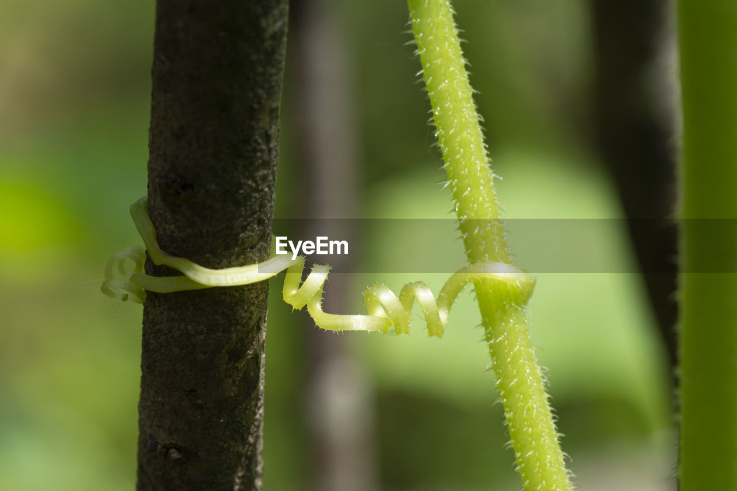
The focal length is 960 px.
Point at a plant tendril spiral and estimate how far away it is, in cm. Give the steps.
Pixel: (310, 288)
Edges: (106, 267), (525, 302)
Span in pixels = √((525 − 106)² + (302 − 267)²) = 420 px
True span ≈ 4.0 cm
Depth = focal length × true span / span in pixels = 960 × 4.0 / 420 = 9.1 cm
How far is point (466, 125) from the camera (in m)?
0.091
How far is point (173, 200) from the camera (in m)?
0.079
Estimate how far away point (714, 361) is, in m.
0.088
